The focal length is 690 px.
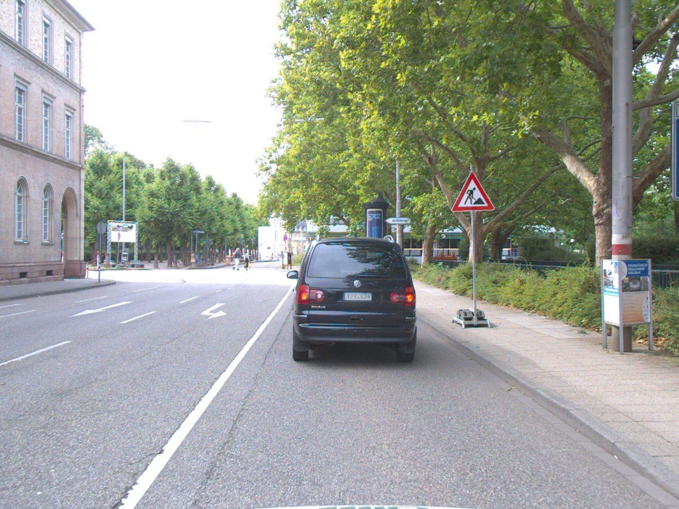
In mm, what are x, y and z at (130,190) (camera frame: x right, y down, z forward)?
(-21799, -6350, 71922)

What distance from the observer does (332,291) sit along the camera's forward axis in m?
8.90

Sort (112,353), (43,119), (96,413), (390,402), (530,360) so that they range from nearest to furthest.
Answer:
(96,413), (390,402), (530,360), (112,353), (43,119)

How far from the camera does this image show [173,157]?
2518 inches

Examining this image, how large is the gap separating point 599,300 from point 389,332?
5377mm

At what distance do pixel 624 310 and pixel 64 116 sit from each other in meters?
33.0

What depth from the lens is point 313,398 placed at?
7394 mm

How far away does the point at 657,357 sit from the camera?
9.13 m

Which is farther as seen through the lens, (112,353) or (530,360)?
(112,353)

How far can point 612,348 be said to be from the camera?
10.1 metres

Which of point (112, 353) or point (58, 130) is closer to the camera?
point (112, 353)

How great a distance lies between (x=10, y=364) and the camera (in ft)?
29.7

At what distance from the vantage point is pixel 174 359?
9.62 meters

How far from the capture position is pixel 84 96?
3882cm

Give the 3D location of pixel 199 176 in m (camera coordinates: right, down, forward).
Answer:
(-14.39, -7.60, 70.93)

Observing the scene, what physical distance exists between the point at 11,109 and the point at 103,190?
3364 cm

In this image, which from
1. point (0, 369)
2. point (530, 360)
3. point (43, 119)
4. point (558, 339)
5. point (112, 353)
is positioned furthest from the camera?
point (43, 119)

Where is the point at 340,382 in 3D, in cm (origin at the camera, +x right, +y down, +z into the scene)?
(1, 145, 821)

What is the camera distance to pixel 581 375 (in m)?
8.21

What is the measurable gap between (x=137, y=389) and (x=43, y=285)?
1014 inches

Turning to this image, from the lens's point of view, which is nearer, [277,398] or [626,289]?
[277,398]

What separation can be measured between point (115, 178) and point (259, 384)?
6646 centimetres

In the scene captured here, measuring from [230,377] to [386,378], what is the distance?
1.91 metres
